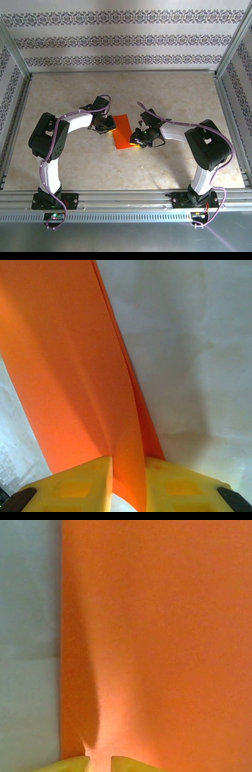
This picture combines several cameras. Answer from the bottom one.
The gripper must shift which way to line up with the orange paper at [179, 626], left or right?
right
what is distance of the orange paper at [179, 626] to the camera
92 mm
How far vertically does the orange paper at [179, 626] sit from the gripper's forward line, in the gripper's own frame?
up by 41 mm
